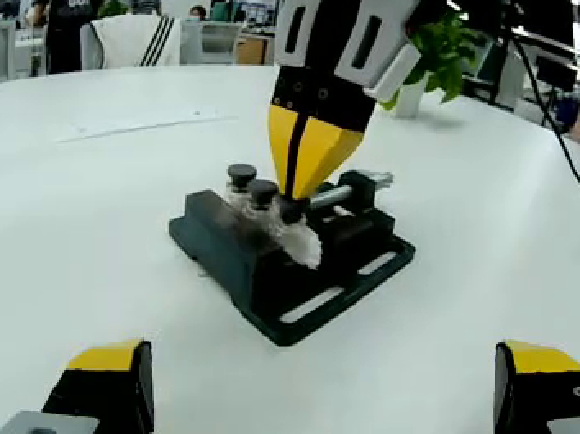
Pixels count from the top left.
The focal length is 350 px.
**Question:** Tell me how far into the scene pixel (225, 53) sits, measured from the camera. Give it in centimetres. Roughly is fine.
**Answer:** approx. 304 centimetres

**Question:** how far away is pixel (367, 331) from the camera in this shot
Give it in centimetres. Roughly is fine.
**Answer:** approx. 20 centimetres

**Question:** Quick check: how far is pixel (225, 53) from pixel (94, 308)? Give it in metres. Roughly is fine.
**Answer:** approx. 3.33 metres

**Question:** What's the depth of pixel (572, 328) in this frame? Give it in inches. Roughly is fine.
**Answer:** approx. 8 inches

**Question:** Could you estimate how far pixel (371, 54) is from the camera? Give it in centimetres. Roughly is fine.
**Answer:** approx. 14 centimetres

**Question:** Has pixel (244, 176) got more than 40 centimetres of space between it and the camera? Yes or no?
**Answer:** no

